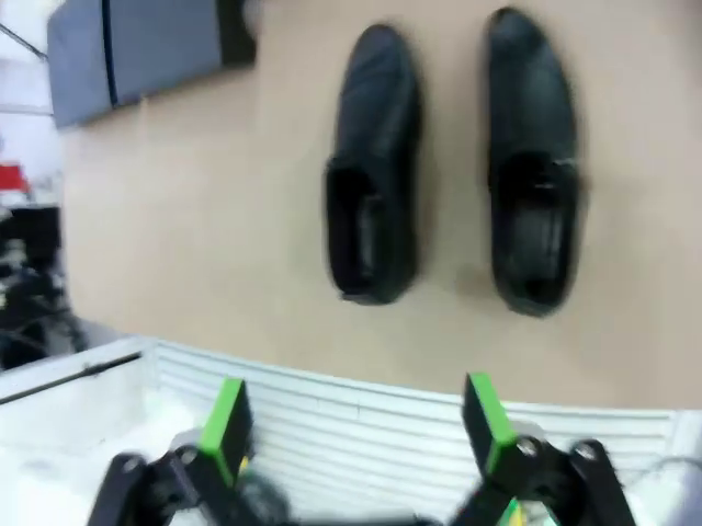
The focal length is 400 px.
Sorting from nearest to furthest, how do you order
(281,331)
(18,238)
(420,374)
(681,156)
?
1. (681,156)
2. (420,374)
3. (281,331)
4. (18,238)

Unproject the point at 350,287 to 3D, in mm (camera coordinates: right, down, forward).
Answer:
(-1, 14, 319)

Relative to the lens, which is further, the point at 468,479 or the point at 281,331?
the point at 468,479

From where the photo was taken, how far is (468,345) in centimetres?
37.3

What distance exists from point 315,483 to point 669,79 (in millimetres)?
786

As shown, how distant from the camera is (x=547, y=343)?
341 millimetres

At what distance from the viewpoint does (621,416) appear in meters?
0.428

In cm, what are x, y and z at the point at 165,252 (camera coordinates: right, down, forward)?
(-26.6, -2.5, 53.0)

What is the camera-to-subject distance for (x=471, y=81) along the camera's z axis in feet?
1.104

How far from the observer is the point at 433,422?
1.789 ft

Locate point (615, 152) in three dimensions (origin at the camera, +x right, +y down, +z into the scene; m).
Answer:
(0.237, -0.105, 0.291)

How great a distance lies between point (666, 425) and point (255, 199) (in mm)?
630

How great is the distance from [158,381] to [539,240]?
0.821 m

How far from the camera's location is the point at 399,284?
1.069ft

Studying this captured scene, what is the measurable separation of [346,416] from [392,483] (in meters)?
0.141

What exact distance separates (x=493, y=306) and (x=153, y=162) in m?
0.492

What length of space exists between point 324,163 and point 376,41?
0.140 metres

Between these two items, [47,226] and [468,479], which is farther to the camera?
[47,226]

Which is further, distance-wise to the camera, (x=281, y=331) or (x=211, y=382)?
(x=211, y=382)

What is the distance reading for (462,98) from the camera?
34.3 centimetres

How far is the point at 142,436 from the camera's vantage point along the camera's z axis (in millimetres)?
643

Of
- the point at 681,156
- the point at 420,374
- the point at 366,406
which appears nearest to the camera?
the point at 681,156

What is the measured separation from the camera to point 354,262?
33.2cm
